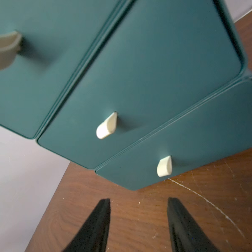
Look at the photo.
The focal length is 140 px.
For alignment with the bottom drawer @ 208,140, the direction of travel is right.
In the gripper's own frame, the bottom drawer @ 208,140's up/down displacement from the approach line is 2.1 centimetres up.
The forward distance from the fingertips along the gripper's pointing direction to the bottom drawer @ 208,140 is 4.7 centimetres.
